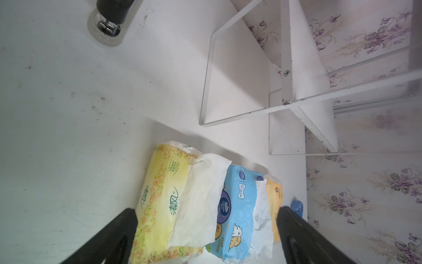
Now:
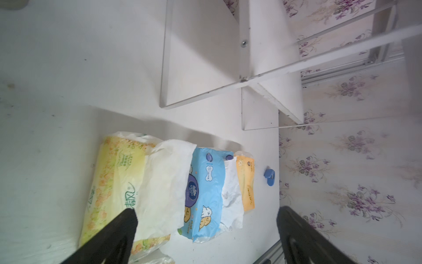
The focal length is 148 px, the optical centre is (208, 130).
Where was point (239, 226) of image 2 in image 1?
[268, 255]
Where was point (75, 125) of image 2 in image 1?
[137, 133]
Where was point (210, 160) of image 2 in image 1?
[243, 178]
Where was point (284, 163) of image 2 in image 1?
[312, 197]
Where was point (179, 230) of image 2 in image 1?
[208, 246]
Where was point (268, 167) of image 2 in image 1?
[295, 199]
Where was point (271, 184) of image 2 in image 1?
hidden
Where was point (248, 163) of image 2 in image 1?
[276, 189]
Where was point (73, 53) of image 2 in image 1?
[143, 77]
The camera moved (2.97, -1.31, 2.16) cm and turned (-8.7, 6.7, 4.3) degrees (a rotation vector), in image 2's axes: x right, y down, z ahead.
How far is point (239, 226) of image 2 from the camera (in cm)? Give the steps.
In image 1: (268, 255)
Lens distortion: small, but non-square pixels can throw off triangulation
Estimated depth ≈ 28.4 cm
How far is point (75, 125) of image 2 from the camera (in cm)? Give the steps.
In image 1: (137, 133)
Lens distortion: small
Without the rotation = (137, 133) rotated by (8.7, -6.7, -4.3) degrees = (113, 116)
Disparity in x = 113 - 75 = 38 px
Pixels from centre = 113 - 208 = -95 px
Depth = (focal length * move right - pixels from centre * move ahead) / disparity = (148 * 2.97 - (-95) * 2.16) / 38 = (439.56 - (-205.2)) / 38 = 644.76 / 38 = 17.0 cm
